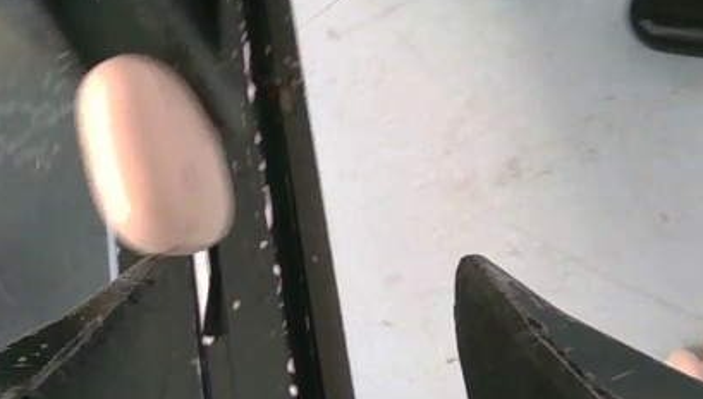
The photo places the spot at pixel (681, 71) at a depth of 338 mm.
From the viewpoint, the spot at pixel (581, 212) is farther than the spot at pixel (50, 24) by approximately 155 mm.
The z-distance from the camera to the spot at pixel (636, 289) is 333 mm.
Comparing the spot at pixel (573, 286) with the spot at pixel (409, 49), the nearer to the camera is the spot at pixel (573, 286).
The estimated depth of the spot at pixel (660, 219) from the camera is 333 mm.
